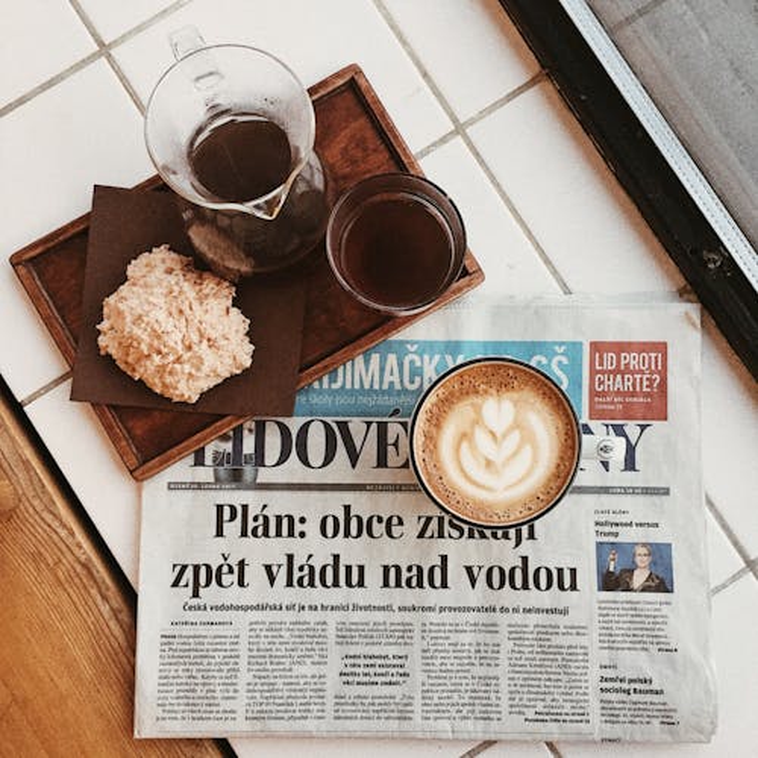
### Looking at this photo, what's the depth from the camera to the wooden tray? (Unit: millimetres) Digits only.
793

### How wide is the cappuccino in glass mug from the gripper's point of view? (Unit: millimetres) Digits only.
88

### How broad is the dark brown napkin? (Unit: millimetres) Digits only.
135

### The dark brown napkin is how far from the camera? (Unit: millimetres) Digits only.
789

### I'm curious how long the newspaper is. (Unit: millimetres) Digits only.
309

